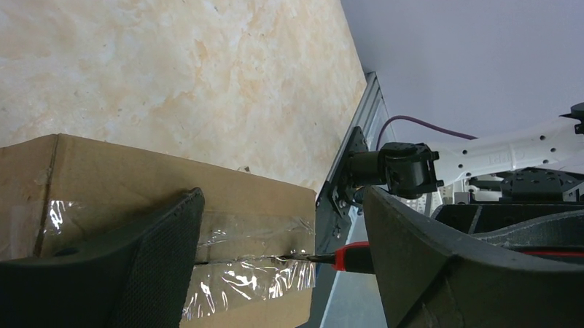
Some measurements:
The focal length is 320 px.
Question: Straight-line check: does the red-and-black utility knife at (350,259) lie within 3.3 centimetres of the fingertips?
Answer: no

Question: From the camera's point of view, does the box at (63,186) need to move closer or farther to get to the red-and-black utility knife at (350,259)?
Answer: farther

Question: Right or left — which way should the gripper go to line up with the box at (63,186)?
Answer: left

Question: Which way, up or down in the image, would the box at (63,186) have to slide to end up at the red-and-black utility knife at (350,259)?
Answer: down

